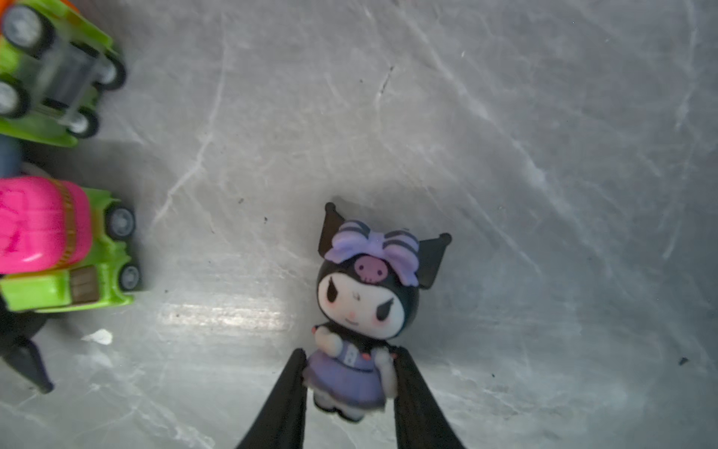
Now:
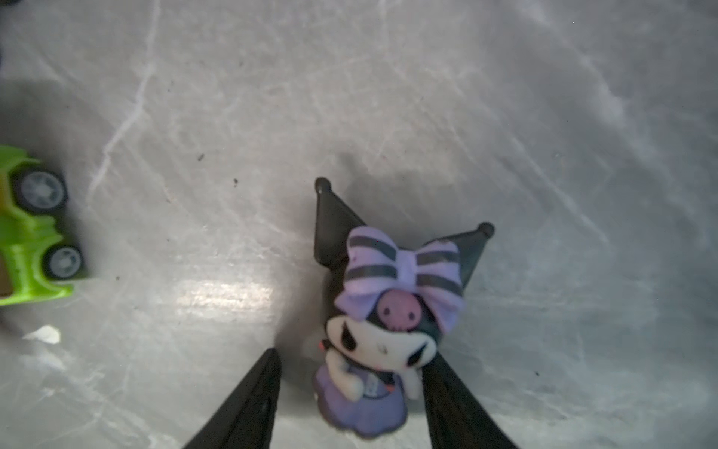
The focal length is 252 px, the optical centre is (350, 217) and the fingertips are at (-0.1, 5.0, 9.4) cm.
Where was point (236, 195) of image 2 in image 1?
[265, 230]
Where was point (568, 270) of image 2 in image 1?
[513, 292]
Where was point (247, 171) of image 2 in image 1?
[275, 212]
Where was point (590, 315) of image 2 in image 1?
[531, 328]
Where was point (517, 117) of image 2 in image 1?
[471, 180]
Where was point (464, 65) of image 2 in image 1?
[433, 143]
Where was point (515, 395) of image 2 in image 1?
[476, 393]
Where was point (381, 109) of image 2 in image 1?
[374, 171]
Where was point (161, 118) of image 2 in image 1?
[214, 171]
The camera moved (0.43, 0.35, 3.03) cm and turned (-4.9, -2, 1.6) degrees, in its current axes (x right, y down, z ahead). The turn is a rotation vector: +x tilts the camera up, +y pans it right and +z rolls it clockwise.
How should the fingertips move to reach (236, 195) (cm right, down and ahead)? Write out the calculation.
Same point in image 1: (265, 230)
Lens distortion: small
With the camera's turn undone = (265, 230) rotated by (4.9, 2, -1.6) degrees = (275, 211)
Parallax in x = 275 − 236 = 39 px
Pixels from centre = 275 − 350 = -75 px
Depth = (focal length × move right − pixels from centre × move ahead) ÷ parallax = (252 × 0.43 − (-75) × 3.03) ÷ 39 = (108.36 − (-227.25)) ÷ 39 = 335.61 ÷ 39 = 8.6 cm
Right of the camera = (x − centre x) × depth ÷ focal length = (236 − 350) × 8.6 ÷ 252 = -3.9 cm
Down from the camera = (y − centre y) × depth ÷ focal length = (195 − 217) × 8.6 ÷ 252 = -0.8 cm
From the fingertips = (right, down, depth) − fingertips = (-3.9, -0.8, 8.6) − (-0.1, 5.0, 9.4) = (-3.8, -5.8, -0.8) cm
Between the fingers? no
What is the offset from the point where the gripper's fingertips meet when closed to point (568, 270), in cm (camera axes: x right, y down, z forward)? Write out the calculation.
Same point in image 1: (513, 292)
Lens distortion: small
With the camera's turn undone = (513, 292) rotated by (4.9, 2, -1.6) degrees = (524, 266)
Parallax in x = 524 − 568 = -44 px
Pixels from centre = 524 − 350 = 174 px
Depth = (focal length × move right − pixels from centre × move ahead) ÷ parallax = (252 × 0.43 − 174 × 3.03) ÷ (-44) = (108.36 − 527.22) ÷ (-44) = -418.86 ÷ (-44) = 9.5 cm
Right of the camera = (x − centre x) × depth ÷ focal length = (568 − 350) × 9.5 ÷ 252 = 8.2 cm
Down from the camera = (y − centre y) × depth ÷ focal length = (270 − 217) × 9.5 ÷ 252 = 2.0 cm
From the fingertips = (right, down, depth) − fingertips = (8.2, 2.0, 9.5) − (-0.1, 5.0, 9.4) = (8.3, -3.0, 0.1) cm
Between the fingers? no
